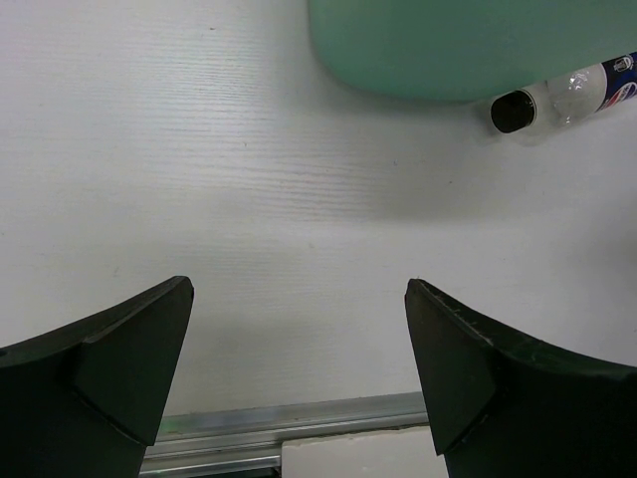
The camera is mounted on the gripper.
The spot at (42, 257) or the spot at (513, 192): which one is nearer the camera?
the spot at (42, 257)

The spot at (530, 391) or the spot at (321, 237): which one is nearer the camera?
the spot at (530, 391)

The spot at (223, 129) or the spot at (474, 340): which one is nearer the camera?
the spot at (474, 340)

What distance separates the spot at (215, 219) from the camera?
roughly 29.4 centimeters

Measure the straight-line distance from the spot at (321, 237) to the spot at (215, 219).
roughly 8.4 centimeters

